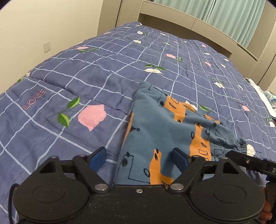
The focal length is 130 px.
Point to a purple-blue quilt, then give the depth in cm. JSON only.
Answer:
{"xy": [107, 72], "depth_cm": 26.7}

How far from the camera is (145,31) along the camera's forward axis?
745 mm

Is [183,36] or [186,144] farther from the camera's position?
[183,36]

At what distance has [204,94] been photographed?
0.338m

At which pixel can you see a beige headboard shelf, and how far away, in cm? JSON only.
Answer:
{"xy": [188, 24], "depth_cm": 123.8}

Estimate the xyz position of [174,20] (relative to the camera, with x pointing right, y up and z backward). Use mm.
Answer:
(434, 1259, -1249)

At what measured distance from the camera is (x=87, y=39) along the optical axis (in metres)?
1.381

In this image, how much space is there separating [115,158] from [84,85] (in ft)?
0.512

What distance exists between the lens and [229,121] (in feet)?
0.951

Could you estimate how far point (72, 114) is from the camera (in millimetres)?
179

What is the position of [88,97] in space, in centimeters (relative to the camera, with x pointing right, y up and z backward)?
(-9.0, 3.7, -21.0)

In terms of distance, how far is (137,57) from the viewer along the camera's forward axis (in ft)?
1.233

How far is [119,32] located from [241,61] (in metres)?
1.814

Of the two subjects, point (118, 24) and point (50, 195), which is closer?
point (50, 195)

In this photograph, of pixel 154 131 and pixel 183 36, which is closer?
pixel 154 131

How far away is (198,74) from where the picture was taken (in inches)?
17.18

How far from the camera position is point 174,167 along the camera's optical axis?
151 mm

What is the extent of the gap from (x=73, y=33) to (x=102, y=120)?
1.484m

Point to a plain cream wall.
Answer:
(47, 22)

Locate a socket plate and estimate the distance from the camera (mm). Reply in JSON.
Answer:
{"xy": [47, 46], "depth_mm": 814}

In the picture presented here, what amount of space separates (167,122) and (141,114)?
3.5 centimetres
